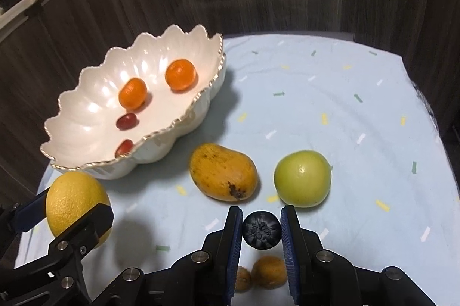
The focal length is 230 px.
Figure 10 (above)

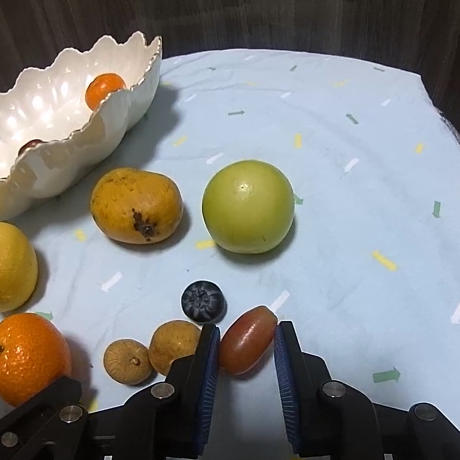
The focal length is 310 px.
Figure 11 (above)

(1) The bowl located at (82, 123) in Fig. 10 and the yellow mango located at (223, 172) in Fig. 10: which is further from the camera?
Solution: The farther one is the bowl.
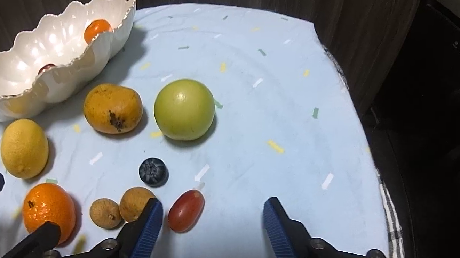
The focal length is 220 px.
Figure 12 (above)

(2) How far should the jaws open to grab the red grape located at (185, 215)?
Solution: Looks like 0.019 m.
